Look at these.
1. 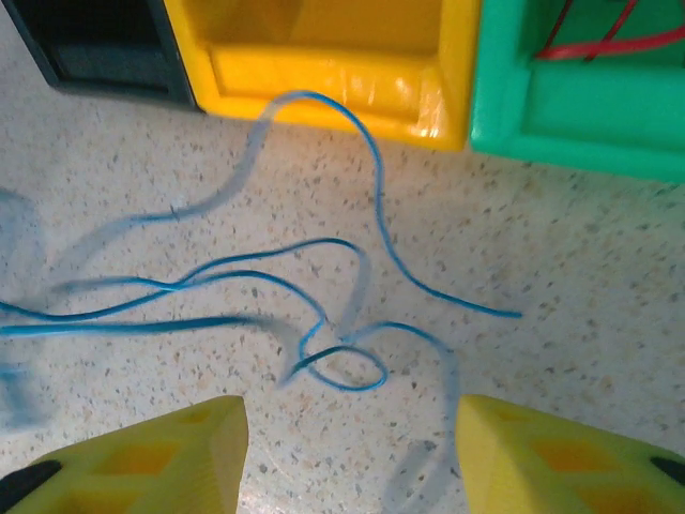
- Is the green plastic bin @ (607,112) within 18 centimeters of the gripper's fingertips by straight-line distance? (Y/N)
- Y
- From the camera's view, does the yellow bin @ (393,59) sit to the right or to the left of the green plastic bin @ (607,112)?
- Left
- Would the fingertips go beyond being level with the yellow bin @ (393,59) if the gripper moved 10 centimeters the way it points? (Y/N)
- Y
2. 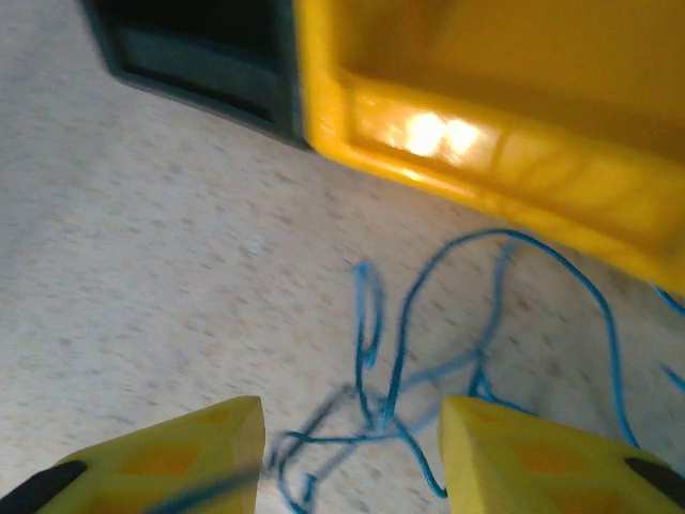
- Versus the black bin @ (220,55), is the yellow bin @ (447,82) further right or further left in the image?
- Right
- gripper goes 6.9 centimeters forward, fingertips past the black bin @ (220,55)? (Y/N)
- N
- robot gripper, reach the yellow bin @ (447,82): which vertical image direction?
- Up
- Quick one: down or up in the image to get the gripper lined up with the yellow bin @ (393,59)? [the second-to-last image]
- Up
